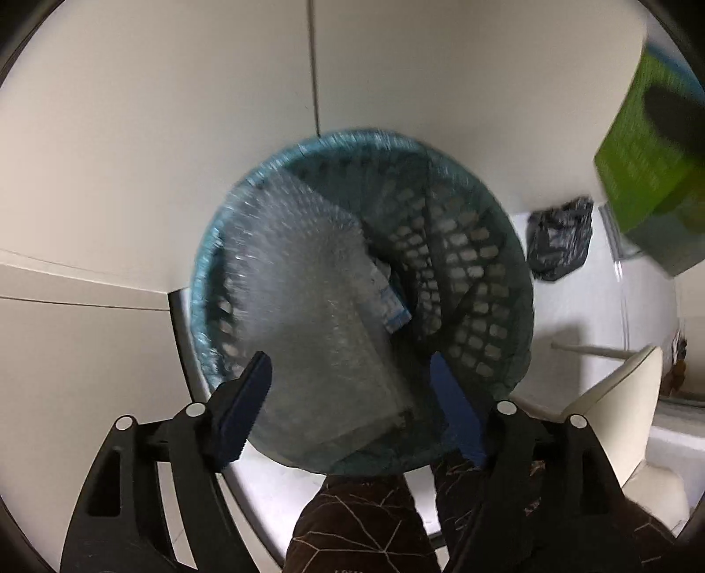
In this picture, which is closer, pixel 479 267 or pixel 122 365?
pixel 479 267

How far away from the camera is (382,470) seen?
167mm

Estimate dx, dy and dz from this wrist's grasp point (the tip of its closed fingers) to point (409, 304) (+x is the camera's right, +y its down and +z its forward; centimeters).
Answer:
(9.0, -1.3, 27.4)

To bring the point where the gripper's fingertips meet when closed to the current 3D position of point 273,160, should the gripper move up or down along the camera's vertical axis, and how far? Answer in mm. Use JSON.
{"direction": "up", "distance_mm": 141}

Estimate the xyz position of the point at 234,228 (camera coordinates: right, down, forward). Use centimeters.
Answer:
(-9.1, -4.8, 19.7)

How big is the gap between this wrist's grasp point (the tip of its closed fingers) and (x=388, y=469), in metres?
0.109

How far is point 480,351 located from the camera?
0.245 metres

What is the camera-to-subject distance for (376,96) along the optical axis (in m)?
0.164

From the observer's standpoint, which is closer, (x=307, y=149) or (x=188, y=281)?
(x=307, y=149)

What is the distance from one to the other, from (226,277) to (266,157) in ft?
0.361

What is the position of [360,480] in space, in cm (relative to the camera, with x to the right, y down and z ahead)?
(1.6, 29.8, 34.9)

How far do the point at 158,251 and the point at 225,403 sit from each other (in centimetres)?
36.3

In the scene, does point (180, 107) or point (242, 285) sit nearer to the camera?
point (180, 107)

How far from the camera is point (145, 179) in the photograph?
0.563 feet

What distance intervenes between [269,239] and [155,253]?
0.246 meters

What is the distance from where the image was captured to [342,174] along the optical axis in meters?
0.241

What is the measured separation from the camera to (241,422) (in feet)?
0.255

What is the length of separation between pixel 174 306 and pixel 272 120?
0.647 meters

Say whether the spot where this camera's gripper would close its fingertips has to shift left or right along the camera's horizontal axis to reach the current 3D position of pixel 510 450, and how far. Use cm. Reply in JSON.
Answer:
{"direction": "right", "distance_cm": 4.2}

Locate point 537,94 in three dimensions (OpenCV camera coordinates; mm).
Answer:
(174, -180, 155)

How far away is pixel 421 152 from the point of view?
21.1cm

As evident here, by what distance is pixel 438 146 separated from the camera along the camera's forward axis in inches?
9.86

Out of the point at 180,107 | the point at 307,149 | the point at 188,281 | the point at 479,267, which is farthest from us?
the point at 188,281

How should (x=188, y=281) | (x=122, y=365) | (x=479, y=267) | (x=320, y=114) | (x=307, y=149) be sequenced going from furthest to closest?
(x=188, y=281)
(x=122, y=365)
(x=479, y=267)
(x=307, y=149)
(x=320, y=114)

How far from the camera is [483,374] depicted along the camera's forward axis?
224 millimetres

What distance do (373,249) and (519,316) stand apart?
0.741 feet

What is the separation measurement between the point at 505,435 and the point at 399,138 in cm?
23.1
